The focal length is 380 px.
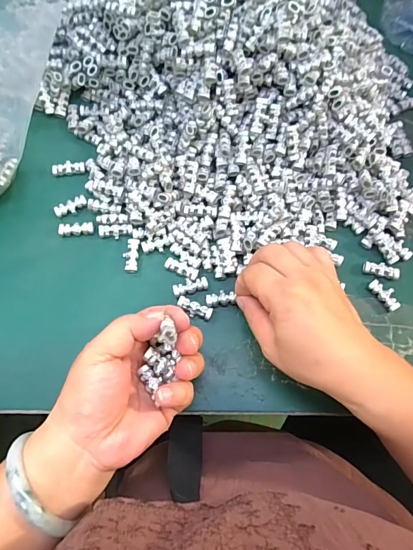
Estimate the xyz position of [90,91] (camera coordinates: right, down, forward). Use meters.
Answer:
(-0.119, -0.189, 0.393)

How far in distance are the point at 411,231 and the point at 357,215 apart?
0.06m

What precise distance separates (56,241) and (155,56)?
196mm

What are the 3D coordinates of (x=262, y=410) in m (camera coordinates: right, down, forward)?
(0.044, 0.106, 0.300)

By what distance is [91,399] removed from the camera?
0.23 meters

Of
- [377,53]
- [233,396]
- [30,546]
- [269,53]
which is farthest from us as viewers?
[377,53]

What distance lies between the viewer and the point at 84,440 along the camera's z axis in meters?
0.23

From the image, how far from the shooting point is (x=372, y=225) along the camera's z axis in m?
0.35

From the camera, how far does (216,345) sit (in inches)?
12.49

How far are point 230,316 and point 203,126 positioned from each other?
0.583 feet

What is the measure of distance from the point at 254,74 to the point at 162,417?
0.978 feet

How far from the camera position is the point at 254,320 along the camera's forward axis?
0.29 metres

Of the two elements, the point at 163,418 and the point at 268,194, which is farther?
the point at 268,194

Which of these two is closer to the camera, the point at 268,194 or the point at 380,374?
the point at 380,374

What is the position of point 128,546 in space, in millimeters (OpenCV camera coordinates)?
(-39, 137, 193)

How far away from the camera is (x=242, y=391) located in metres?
0.30

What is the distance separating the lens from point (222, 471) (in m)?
0.31

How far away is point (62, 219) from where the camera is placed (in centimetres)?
34.9

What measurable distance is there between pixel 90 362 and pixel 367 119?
313 mm

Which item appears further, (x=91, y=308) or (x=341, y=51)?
(x=341, y=51)

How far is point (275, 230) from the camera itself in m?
0.33

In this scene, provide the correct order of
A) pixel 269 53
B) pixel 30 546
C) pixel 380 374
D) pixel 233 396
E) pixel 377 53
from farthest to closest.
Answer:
pixel 377 53 > pixel 269 53 > pixel 233 396 > pixel 380 374 > pixel 30 546

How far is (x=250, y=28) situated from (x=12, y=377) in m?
0.36
